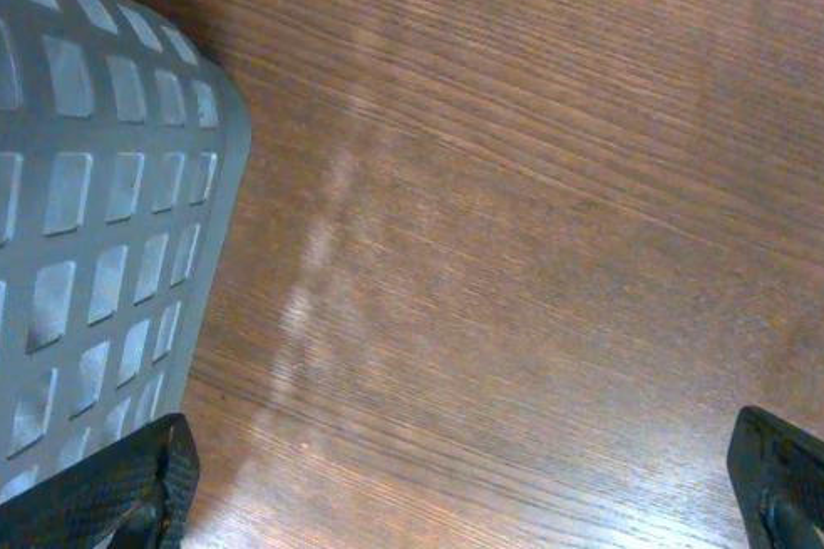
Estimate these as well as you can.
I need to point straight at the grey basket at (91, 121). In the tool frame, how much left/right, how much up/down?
It's 10.6 cm to the left and 3.8 cm up.
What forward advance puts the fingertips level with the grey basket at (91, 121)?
About 8.3 cm, forward only.
